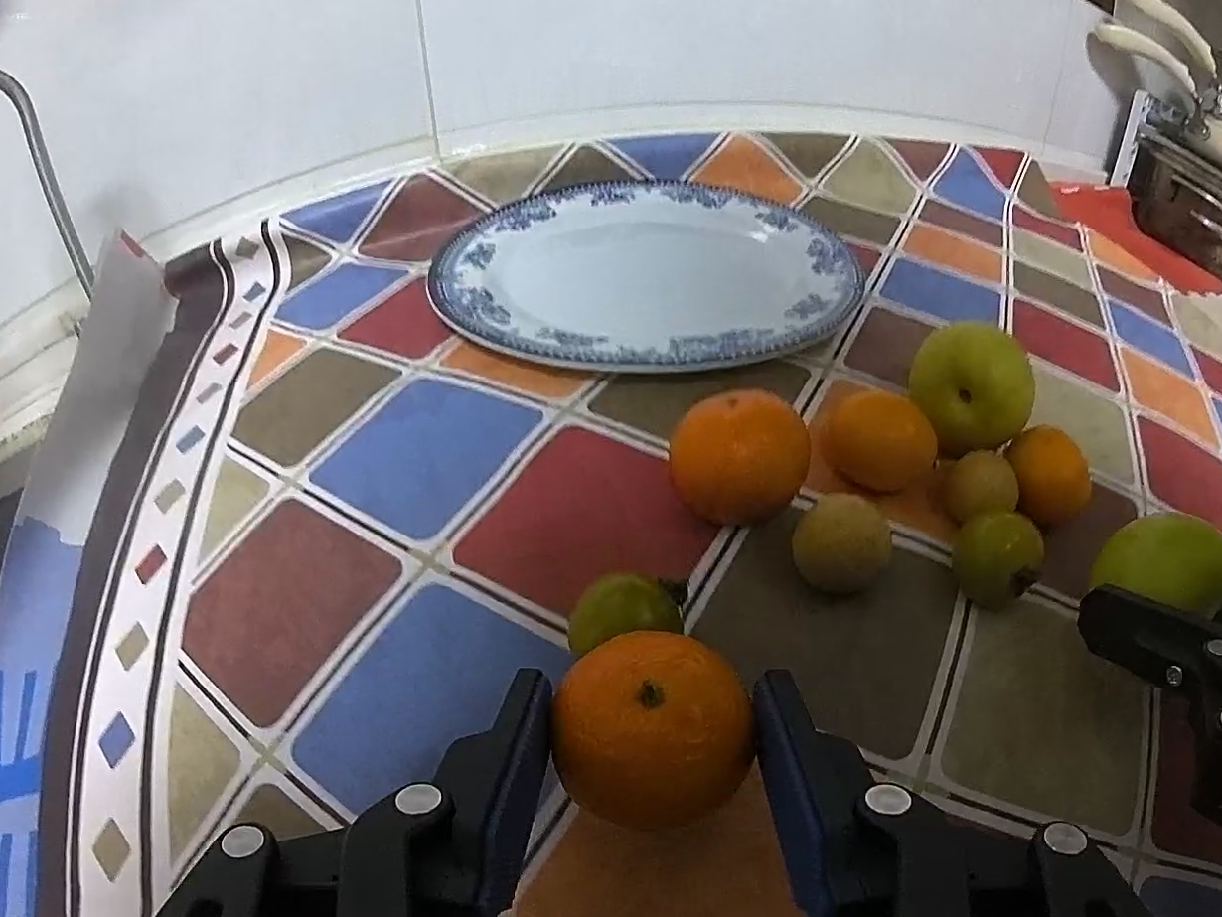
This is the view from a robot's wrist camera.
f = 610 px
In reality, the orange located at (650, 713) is 0.035 m wide.
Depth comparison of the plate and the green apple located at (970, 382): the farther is the plate.
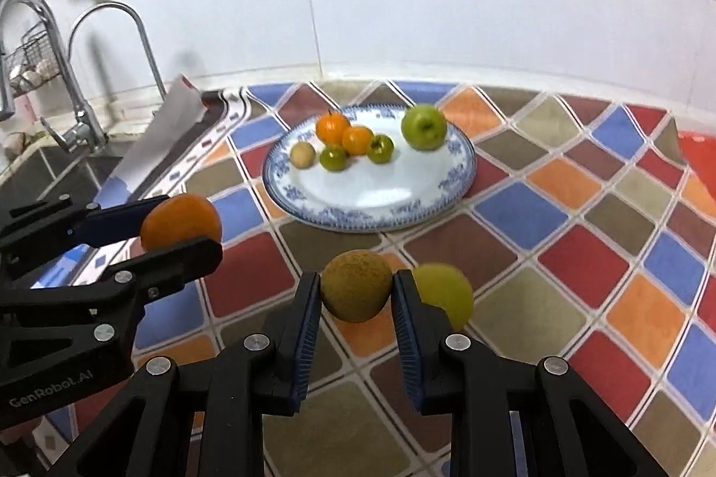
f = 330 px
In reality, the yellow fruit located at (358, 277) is 0.025 m wide.
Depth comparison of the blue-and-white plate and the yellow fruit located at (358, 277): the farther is the blue-and-white plate.
